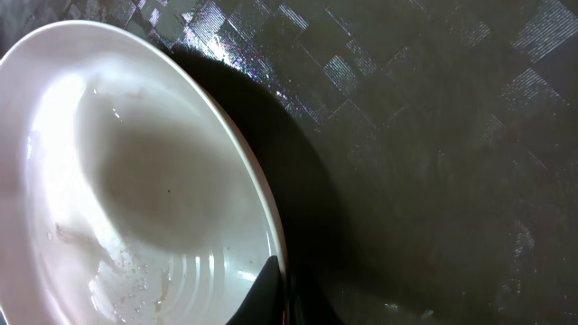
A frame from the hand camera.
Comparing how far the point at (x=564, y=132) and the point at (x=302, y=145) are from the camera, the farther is the point at (x=302, y=145).
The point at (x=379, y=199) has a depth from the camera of 3.5 inches.
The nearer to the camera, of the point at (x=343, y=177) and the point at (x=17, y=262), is the point at (x=343, y=177).
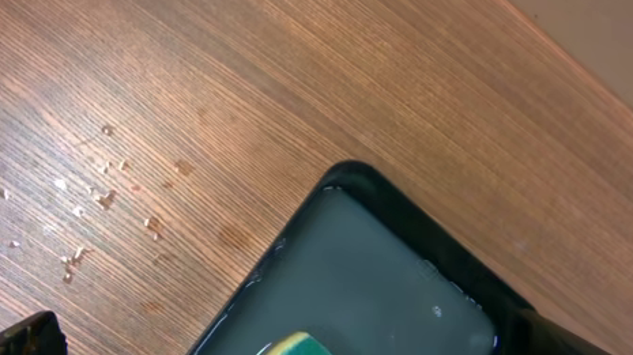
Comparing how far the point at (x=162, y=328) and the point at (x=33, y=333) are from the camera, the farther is the point at (x=162, y=328).
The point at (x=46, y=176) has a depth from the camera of 10.1 inches.
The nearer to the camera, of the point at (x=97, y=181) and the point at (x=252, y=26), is the point at (x=97, y=181).
